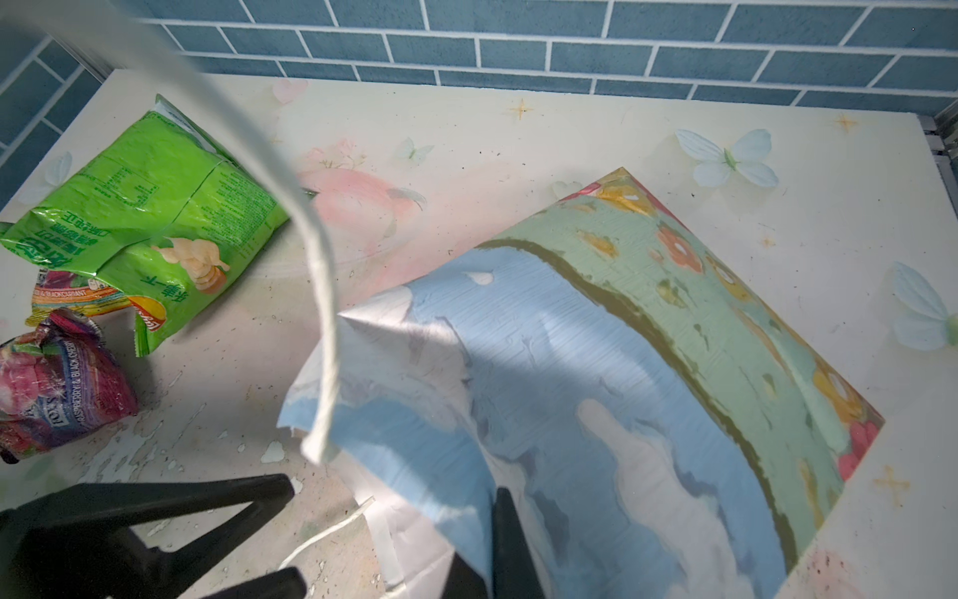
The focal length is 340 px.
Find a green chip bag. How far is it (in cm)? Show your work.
Pixel: (161, 221)
Edge pixels: (97, 278), (223, 152)
Size in the image = √((223 − 97)² + (278 − 152)²) = 178 px
Actual size ≈ 15.0 cm
Depth = focal length × actual size / size in the image = 340 × 15.0 / 178 = 28.7 cm
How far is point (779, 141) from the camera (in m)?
0.39
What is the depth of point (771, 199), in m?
0.37
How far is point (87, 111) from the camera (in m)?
0.49
